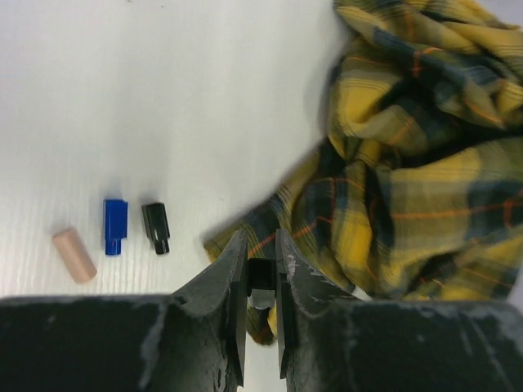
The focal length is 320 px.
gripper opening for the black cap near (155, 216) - 1.3 centimetres.
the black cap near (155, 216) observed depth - 19.9 centimetres.
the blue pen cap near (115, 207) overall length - 3.4 centimetres.
